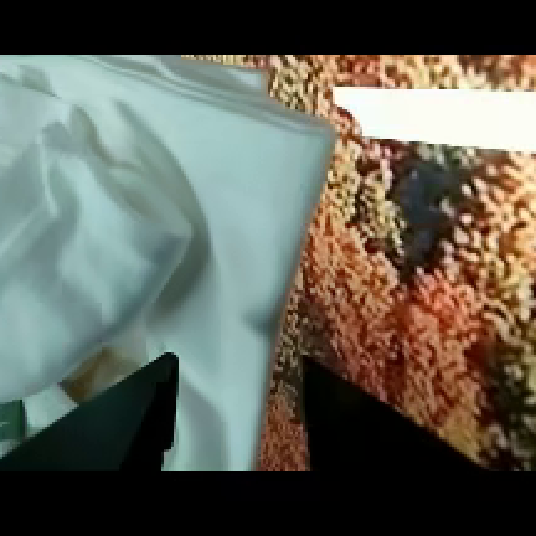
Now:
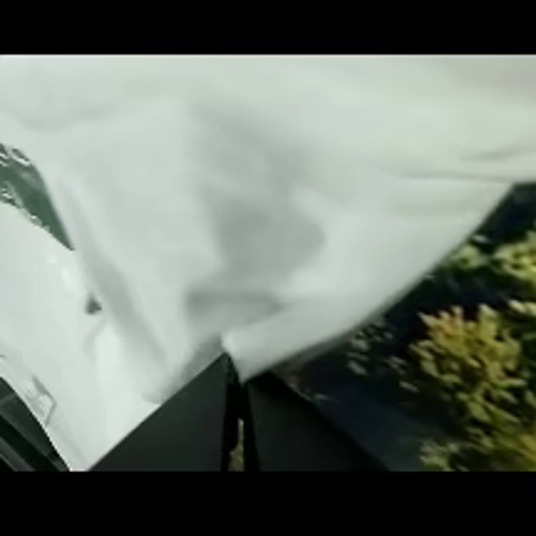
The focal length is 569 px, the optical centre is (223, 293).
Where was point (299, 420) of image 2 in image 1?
on the gripper
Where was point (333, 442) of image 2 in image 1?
on the gripper
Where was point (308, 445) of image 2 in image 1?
on the gripper
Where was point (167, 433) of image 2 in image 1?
on the gripper
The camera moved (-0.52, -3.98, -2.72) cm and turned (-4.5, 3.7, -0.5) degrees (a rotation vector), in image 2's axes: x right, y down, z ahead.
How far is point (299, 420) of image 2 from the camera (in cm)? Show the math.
Same point in image 1: it moves with the camera, so can't triangulate
Estimated depth: about 11.8 cm
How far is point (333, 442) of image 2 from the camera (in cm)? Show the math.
Same point in image 1: it moves with the camera, so can't triangulate
Estimated depth: about 10.7 cm
